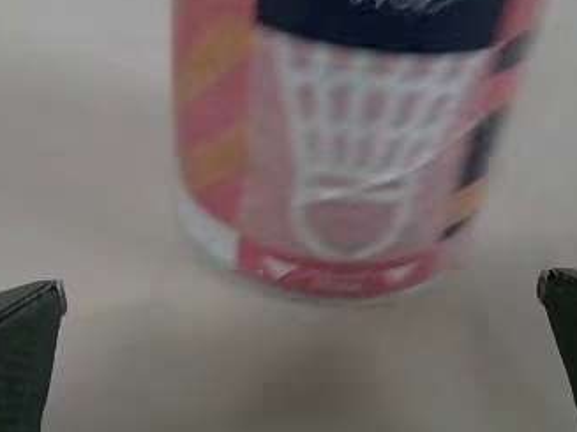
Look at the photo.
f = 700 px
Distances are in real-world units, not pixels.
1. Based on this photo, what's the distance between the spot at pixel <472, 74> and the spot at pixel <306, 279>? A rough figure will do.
2 inches
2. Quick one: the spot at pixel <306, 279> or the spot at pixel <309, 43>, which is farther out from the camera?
The spot at pixel <306, 279>
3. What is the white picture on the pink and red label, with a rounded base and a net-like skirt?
A shuttlecock
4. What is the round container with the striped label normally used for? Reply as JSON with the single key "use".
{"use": "holding and storing items"}
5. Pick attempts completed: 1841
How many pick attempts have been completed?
1841 pick attempts
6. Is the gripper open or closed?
Open
